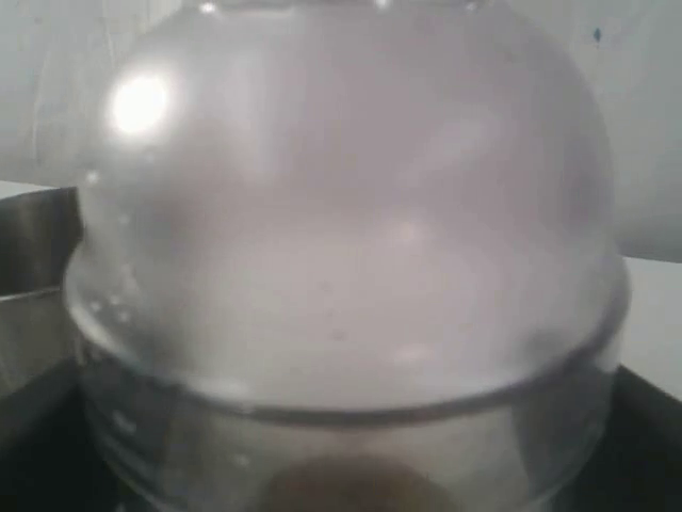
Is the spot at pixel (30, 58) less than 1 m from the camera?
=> Yep.
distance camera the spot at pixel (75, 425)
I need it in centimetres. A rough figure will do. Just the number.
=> 7
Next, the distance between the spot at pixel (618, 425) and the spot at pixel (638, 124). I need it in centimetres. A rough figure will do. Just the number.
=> 40
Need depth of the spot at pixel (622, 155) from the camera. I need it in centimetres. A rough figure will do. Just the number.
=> 42
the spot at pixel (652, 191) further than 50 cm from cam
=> Nope.
